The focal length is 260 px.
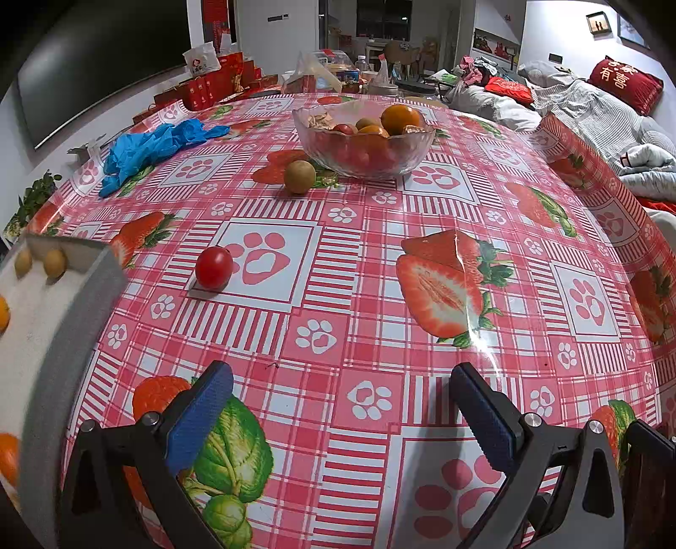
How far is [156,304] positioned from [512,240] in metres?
0.256

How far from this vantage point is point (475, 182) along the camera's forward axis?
0.720 feet

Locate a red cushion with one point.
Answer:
[625, 82]

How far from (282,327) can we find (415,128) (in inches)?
7.92

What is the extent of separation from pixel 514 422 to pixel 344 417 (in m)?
0.068

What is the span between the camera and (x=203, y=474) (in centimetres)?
8.2

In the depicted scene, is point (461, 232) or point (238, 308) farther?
point (461, 232)

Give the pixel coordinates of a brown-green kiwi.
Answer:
(299, 176)

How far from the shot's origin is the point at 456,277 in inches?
5.80

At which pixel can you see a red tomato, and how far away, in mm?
[213,267], 129 mm

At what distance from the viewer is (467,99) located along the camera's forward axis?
1.541 m

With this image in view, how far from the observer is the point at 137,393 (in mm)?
100

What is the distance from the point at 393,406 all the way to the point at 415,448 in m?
0.022

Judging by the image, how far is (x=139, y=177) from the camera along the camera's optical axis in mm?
244

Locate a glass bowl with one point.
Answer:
(418, 146)

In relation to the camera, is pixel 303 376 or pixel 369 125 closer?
pixel 303 376

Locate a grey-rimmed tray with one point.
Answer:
[72, 325]

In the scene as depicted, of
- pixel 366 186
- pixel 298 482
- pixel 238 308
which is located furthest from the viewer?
pixel 366 186

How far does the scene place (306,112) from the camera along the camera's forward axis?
198 millimetres

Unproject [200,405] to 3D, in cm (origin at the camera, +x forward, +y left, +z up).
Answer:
(7.7, 5.0, -4.2)

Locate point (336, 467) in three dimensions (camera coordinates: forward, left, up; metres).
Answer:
(0.089, 0.002, -0.073)

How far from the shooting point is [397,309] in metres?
0.134
